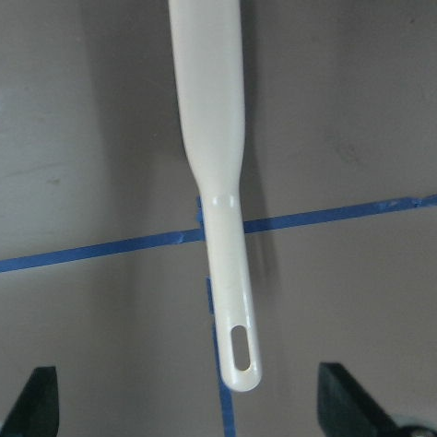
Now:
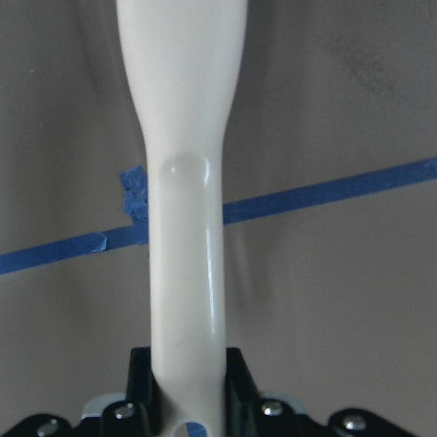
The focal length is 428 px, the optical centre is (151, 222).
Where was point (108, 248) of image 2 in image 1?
[182, 241]
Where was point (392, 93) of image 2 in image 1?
[357, 163]
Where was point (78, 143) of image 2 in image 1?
[174, 177]
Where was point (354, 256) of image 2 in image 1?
[330, 256]
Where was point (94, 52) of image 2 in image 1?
hidden
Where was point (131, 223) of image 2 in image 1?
[199, 227]
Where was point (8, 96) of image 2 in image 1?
[137, 148]
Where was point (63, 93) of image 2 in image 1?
[169, 149]
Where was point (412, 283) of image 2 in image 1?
[364, 275]
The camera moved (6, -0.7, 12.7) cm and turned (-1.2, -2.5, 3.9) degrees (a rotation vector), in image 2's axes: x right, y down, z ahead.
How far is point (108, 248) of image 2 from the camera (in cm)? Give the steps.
Same point in image 1: (182, 241)
Lens distortion: small
Corrected for the turn = (182, 241) rotated by (1.2, 2.5, -3.9) degrees = (202, 229)
Shift in x = 202 - 108 = 94 px
Pixels from centre = 202 - 151 = 51 px
Depth = (focal length * move right - pixels from centre * move ahead) / shift = (428 * 6 - 51 * 12.7) / 94 = (2568 - 647.7) / 94 = 1920.3 / 94 = 20.4 cm
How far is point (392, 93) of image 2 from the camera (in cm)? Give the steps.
Same point in image 1: (357, 163)
Lens distortion: small
Corrected for the turn = (357, 163) rotated by (1.2, 2.5, -3.9) degrees = (376, 138)
Shift in y = 138 - 93 = 45 px
Pixels from centre = 138 - 222 = -84 px
Depth = (focal length * move down - pixels from centre * move ahead) / shift = (428 * (-0.7) - (-84) * 12.7) / 45 = (-299.6 - (-1066.8)) / 45 = 767.2 / 45 = 17.0 cm
